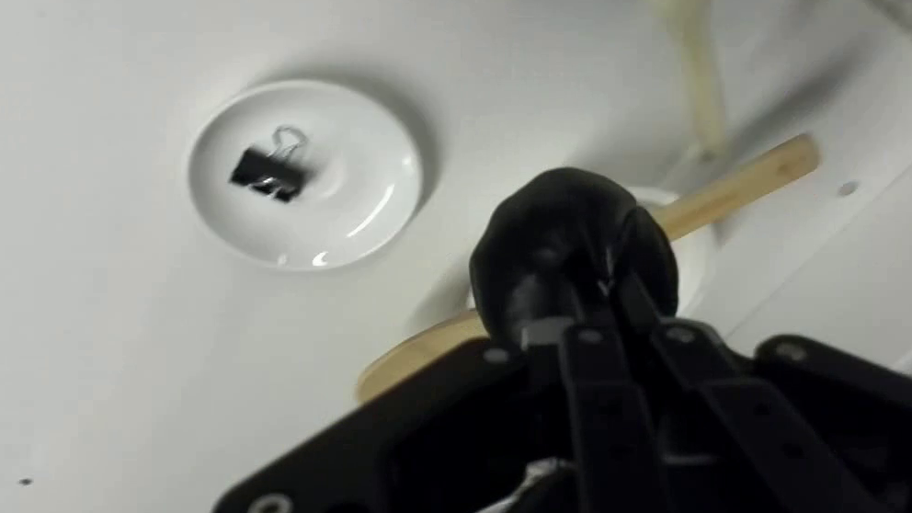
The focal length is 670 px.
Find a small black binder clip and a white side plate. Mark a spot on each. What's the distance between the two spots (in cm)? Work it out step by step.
Small black binder clip: pixel (267, 176), depth ≈ 36.4 cm
White side plate: pixel (361, 152), depth ≈ 37.5 cm
Difference in the image plane ≈ 5.1 cm
Depth difference = 37.5 - 36.4 = 1.1 cm
Total distance = √(difference in the image plane² + depth difference²) = √(5.1² + 1.1²) = 5.2 cm
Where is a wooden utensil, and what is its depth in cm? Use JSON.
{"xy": [732, 188], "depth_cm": 39.5}
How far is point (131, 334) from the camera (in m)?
0.423
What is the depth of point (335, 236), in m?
0.404
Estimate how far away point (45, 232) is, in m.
0.362
